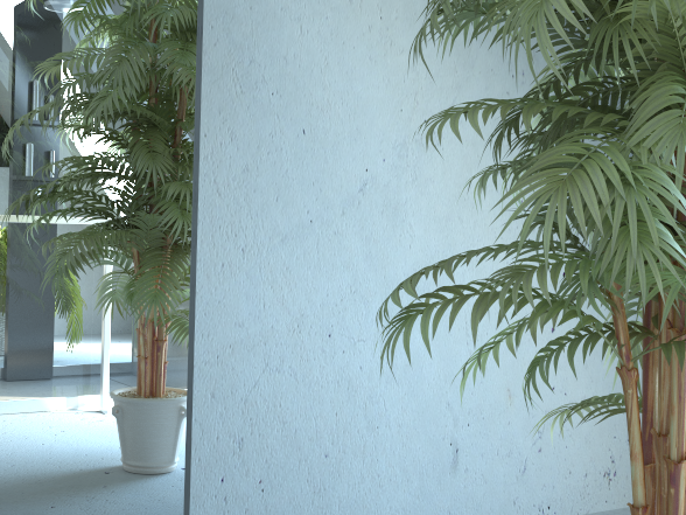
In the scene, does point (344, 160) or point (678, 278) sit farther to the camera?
point (344, 160)

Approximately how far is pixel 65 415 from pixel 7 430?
0.13 meters

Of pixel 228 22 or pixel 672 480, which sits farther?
pixel 228 22

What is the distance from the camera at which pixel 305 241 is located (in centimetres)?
259

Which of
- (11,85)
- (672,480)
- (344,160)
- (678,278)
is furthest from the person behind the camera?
(344,160)

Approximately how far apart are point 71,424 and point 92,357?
0.15 m

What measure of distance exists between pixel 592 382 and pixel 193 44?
161cm

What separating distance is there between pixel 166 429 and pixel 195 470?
0.40 ft

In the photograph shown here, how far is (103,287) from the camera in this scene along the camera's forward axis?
231 centimetres

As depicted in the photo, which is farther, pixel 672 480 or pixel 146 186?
pixel 146 186

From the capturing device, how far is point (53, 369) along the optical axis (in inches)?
88.8

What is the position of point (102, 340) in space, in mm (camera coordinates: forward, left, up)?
(2318, 545, -187)

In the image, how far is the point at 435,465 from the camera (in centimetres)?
286

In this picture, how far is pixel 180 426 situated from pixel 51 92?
828 millimetres

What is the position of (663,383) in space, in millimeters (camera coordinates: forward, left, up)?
(1765, -531, -209)

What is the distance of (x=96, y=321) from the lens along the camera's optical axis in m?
2.31

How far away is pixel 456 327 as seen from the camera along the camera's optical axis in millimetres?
2883

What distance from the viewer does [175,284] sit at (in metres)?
2.41

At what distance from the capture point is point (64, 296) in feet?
7.43

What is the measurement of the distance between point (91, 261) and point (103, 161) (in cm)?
23

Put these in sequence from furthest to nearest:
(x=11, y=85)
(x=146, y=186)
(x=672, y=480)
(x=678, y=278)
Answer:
(x=146, y=186), (x=11, y=85), (x=672, y=480), (x=678, y=278)

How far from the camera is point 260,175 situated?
2.52 metres

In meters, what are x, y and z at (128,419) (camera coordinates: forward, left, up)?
(2.36, 0.49, -0.37)
